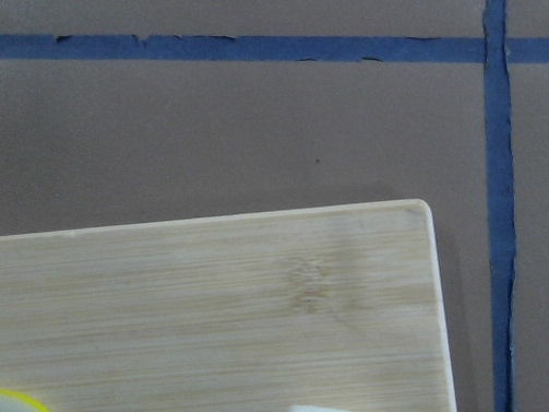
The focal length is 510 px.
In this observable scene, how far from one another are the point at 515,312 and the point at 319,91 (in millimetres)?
106

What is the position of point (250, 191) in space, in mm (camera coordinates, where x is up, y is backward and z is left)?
(5, -186, 9)

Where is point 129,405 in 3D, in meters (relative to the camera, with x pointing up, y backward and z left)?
(-0.064, -0.165, 0.047)

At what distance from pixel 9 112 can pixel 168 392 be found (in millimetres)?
119

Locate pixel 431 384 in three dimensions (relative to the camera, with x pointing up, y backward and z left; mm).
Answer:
(-57, -160, -50)

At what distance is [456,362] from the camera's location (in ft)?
0.57

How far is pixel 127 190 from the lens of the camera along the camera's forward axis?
0.19 m

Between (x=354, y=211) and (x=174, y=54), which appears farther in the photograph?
(x=174, y=54)

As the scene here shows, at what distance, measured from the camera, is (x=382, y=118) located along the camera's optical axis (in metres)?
0.19

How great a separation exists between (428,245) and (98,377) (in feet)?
0.38

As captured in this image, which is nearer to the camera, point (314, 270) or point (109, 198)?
point (314, 270)

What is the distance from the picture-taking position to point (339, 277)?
166 mm

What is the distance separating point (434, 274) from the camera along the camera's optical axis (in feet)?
0.54

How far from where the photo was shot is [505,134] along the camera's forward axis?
0.18 meters

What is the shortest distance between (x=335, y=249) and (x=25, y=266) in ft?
0.34

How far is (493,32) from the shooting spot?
0.19m

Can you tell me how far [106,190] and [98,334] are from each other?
52mm

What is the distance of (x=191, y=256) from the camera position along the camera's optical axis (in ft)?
0.56

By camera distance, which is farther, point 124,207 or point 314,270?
point 124,207

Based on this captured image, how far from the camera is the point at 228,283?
0.17 metres
